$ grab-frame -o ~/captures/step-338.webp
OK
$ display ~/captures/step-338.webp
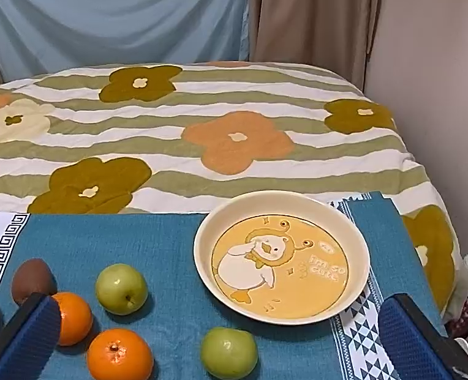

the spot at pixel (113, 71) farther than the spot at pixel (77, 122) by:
9.4 inches.
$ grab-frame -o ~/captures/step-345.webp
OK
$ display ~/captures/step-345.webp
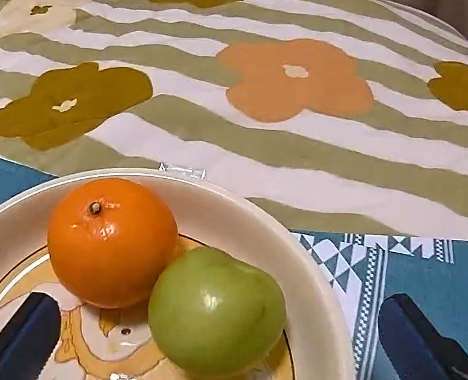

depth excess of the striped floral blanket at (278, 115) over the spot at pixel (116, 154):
3.2 inches.
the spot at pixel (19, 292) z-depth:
6.7 inches.
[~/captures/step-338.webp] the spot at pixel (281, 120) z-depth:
42.3 inches.
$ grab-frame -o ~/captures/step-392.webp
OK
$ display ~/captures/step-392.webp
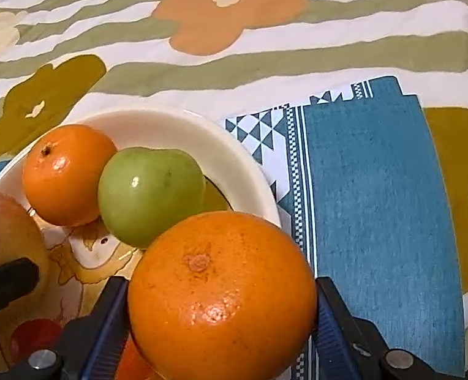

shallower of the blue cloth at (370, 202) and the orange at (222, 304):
The orange.
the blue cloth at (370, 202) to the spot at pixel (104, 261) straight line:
5.8 inches.
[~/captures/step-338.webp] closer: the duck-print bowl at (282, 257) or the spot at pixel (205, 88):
The duck-print bowl at (282, 257).
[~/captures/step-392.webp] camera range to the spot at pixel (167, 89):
22.3 inches.
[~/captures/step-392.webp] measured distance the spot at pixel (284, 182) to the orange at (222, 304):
4.8 inches.
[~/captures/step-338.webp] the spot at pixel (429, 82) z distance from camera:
42.4 inches.
